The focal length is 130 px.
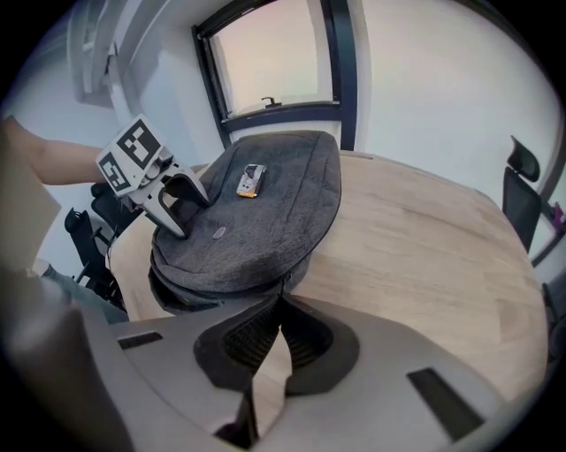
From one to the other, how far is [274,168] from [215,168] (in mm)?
145

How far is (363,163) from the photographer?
0.353 m

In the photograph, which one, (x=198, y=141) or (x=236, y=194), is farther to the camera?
(x=198, y=141)

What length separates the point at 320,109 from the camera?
54.3cm

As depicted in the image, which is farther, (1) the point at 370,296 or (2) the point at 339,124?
(2) the point at 339,124

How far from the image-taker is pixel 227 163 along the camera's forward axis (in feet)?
0.876

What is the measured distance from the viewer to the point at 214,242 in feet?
0.548

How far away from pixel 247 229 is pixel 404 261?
216 mm

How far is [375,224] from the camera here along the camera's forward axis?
0.624ft

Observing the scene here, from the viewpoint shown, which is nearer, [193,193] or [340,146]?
[193,193]

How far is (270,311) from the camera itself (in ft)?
0.287

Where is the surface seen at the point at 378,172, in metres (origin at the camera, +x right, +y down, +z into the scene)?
(0.268, -0.156, 0.307)

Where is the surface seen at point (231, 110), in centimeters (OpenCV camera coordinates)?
(-38.2, -88.2, 76.8)

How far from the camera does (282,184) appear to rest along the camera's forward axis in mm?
212

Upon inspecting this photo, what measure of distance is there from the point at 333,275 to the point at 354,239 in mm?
65

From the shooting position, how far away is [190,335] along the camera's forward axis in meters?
0.043

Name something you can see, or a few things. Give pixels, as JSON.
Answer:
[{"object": "window", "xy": [270, 57]}]

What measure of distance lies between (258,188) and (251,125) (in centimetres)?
86.3
